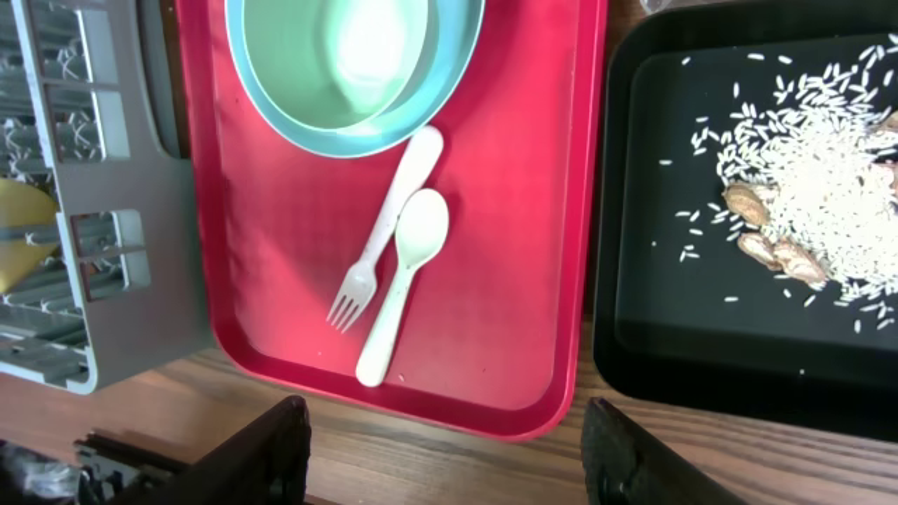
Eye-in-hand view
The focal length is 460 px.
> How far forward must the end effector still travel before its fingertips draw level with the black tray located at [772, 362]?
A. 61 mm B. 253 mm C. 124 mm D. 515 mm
C.
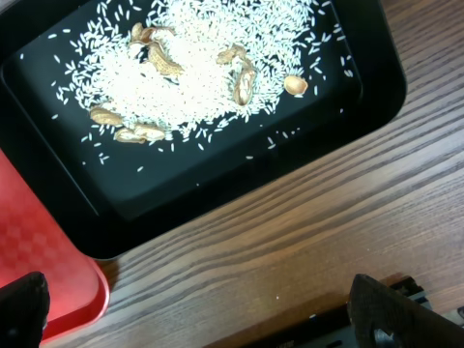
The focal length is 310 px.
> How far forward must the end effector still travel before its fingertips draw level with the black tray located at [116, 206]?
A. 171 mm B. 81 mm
A.
